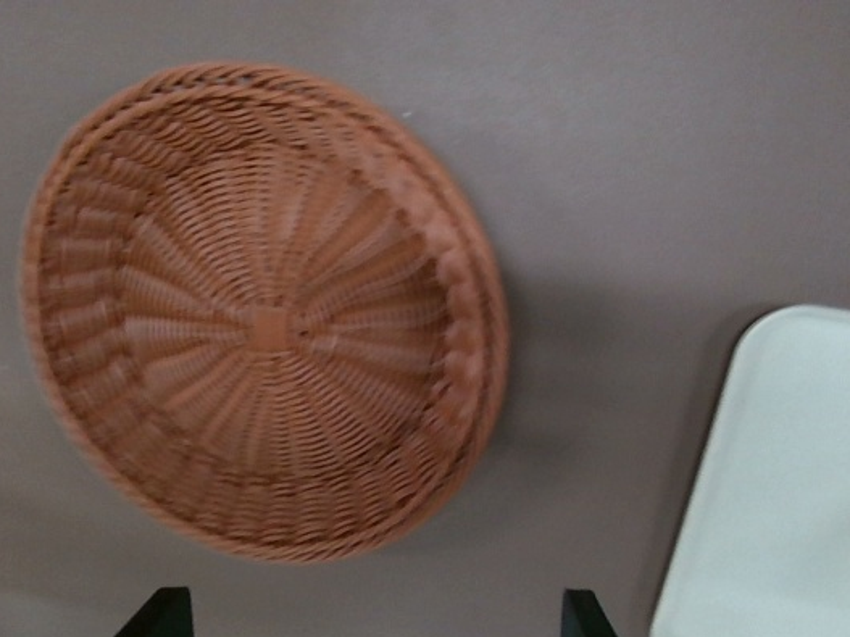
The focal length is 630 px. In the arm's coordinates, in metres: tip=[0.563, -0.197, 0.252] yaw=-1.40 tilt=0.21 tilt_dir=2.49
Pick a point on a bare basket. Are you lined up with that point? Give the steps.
Bare basket: at (265, 315)
Where the gripper would land: (461, 375)
Error right in the image ~ -0.126 m
Error up in the image ~ 0.030 m
Image right, in the arm's axes = (cos(yaw), sin(yaw)) = (cos(-1.40), sin(-1.40)) = (0.170, -0.985)
Image up, in the arm's axes = (-sin(yaw), cos(yaw)) = (0.985, 0.170)
Move = error right * image right + error up * image up = -0.126 * (0.170, -0.985) + 0.030 * (0.985, 0.170) = (0.008, 0.129) m
Target = tip + move = (0.563, -0.197) + (0.008, 0.129) = (0.571, -0.068) m
Length of the move = sqrt(0.008**2 + 0.129**2) = 0.129 m
Lined up (within 0.02 m)? 0.129 >= 0.02, so no
